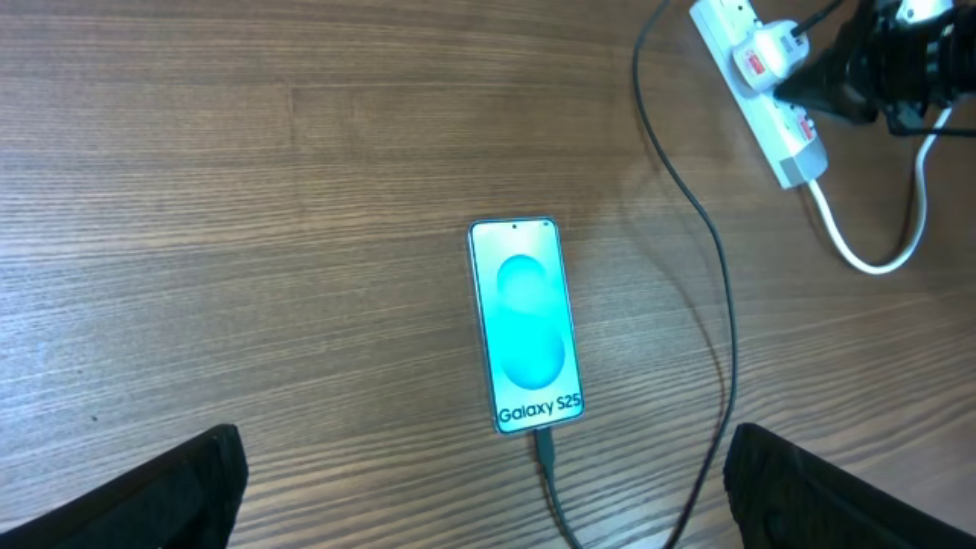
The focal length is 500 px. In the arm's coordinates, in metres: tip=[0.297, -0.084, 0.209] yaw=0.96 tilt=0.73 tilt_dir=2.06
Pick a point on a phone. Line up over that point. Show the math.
Phone: pixel (516, 253)
Where the gripper would land: (346, 391)
Gap right in the picture ≈ 0.109 m
Gap up in the picture ≈ 0.095 m
Picture right, in the arm's axes = (cos(yaw), sin(yaw)) = (cos(0.96), sin(0.96)) = (0.574, 0.819)
Picture up, in the arm's axes = (-sin(yaw), cos(yaw)) = (-0.819, 0.574)
Move = gap right * picture right + gap up * picture up = 0.109 * (0.574, 0.819) + 0.095 * (-0.819, 0.574) = (-0.015, 0.144) m
Target = tip + move = (0.297, -0.084) + (-0.015, 0.144) = (0.282, 0.060) m
Length of the move = sqrt((-0.015)^2 + 0.144^2) = 0.145 m
Already lined up (within 0.02 m)? 0.145 >= 0.02, so no
